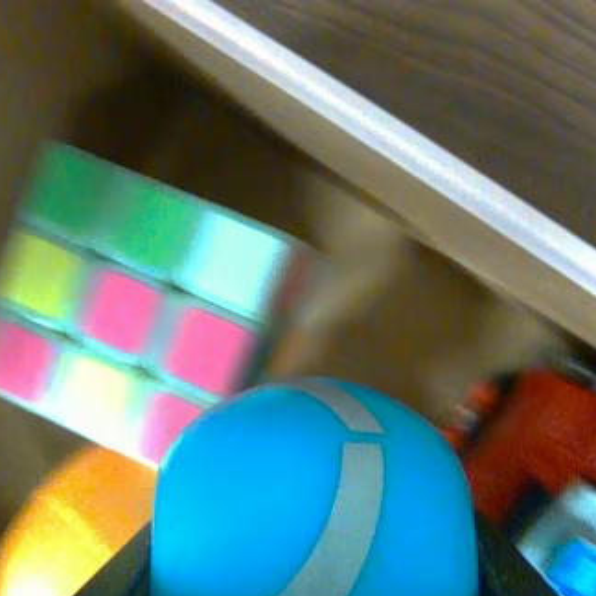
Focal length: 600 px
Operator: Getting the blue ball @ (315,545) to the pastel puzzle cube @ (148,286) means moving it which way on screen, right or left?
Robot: left
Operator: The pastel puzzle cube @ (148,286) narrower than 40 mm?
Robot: No
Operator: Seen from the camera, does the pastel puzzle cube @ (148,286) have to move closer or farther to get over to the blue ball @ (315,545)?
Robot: closer
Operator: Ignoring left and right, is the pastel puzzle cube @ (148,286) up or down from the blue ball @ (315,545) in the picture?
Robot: up
